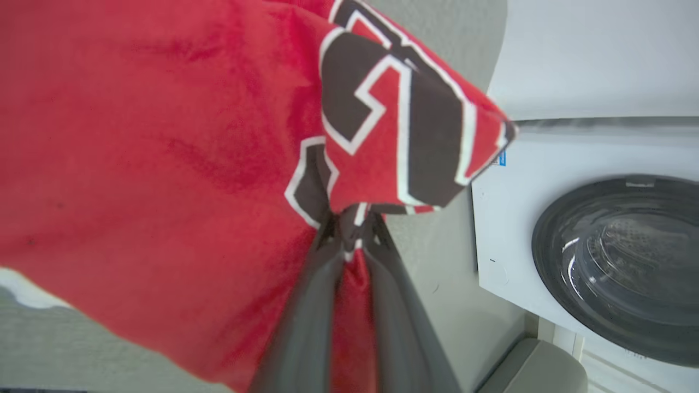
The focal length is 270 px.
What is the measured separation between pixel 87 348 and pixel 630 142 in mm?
864

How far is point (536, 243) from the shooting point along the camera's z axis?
2.479 feet

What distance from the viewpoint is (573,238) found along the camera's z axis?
70.6 cm

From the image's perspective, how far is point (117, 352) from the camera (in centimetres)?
13.4

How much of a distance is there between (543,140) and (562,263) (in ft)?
1.187

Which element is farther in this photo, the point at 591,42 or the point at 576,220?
the point at 576,220

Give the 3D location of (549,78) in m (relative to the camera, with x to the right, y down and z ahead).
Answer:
(0.481, -0.277, 0.622)

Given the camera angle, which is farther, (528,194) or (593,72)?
(528,194)

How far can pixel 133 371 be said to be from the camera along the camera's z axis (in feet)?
0.461

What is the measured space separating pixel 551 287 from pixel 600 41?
640 millimetres

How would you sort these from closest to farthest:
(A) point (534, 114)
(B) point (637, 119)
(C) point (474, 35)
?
(C) point (474, 35), (B) point (637, 119), (A) point (534, 114)

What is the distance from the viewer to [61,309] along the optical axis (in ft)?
0.385

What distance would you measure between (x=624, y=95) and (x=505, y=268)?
0.552m

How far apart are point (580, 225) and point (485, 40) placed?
66.9 cm

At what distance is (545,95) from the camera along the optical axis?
2.218 feet

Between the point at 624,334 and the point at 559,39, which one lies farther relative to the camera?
the point at 624,334

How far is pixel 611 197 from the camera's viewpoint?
1.933ft

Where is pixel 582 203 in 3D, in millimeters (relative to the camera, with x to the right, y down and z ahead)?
(581, 22, 646)

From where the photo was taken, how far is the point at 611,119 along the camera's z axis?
0.635m

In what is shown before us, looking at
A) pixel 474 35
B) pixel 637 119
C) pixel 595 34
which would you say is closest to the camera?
pixel 474 35

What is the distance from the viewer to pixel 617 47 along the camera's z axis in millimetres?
482

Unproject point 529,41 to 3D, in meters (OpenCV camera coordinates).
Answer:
(0.389, -0.329, 0.558)

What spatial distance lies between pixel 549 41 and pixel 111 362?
791mm
